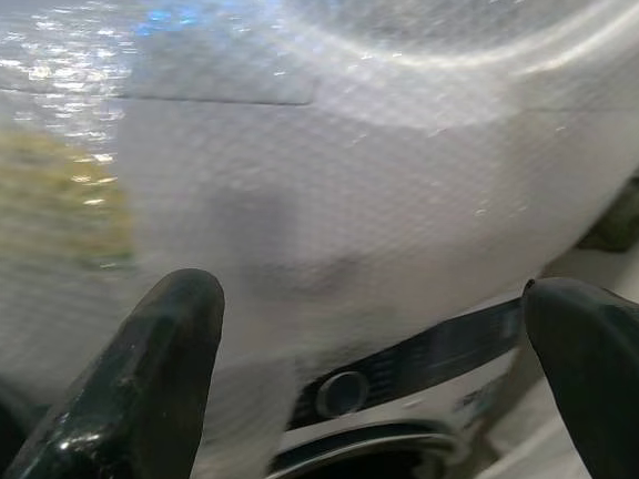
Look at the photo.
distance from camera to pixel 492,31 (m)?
Pixel 492,31 sits about 0.25 metres away.

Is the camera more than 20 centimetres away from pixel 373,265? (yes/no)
yes

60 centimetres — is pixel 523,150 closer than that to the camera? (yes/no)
yes

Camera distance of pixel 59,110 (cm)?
Estimated at 19 centimetres.

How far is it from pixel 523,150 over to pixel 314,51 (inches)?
Best guess: 6 inches.

